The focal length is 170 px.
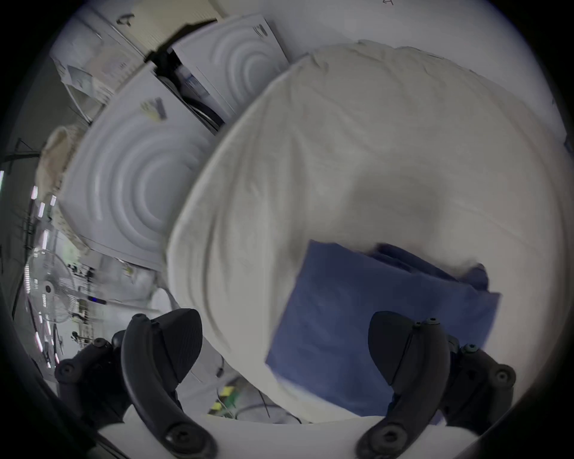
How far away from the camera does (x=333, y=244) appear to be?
6.89 inches

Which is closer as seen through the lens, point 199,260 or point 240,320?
point 240,320

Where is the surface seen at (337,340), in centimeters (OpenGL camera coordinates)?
(4.9, -10.8, -14.0)

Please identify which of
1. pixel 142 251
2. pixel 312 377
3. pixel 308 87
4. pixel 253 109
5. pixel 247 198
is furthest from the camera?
pixel 142 251

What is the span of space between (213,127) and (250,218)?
20.89 inches

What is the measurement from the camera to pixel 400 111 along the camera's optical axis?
0.20 m

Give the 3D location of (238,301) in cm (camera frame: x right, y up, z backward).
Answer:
(-6.6, -9.7, -21.2)

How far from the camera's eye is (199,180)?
13.89 inches

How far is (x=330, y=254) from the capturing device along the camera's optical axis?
173mm

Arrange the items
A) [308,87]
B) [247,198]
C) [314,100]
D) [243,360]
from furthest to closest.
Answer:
[308,87] → [314,100] → [247,198] → [243,360]

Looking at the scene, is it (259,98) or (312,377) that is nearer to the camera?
(312,377)

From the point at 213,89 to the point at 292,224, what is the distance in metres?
0.59

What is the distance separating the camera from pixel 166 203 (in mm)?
463

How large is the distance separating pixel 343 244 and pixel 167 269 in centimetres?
38.4

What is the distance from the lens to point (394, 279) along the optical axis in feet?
0.43

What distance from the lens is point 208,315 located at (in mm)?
233

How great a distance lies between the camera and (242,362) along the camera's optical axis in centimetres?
19.0

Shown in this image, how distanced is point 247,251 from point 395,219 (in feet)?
0.63

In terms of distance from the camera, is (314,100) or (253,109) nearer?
(314,100)

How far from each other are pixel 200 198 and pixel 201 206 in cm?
2.7

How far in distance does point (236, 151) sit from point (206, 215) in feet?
0.50

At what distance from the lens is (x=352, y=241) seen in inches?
6.95

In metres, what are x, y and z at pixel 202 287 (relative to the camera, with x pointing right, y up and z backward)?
(-0.141, -0.095, -0.250)
